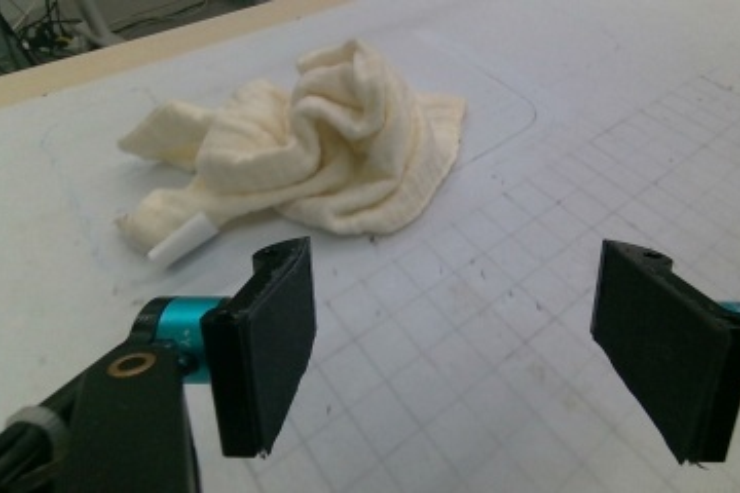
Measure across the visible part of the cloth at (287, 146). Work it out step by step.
Real size ≈ 17.8 cm
Edge pixels: (170, 162), (461, 124)
Size in the image = √((461 − 170)² + (162 − 124)²) = 293 px
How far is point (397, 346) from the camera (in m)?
0.196
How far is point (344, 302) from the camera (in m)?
0.209
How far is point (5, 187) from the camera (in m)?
0.251
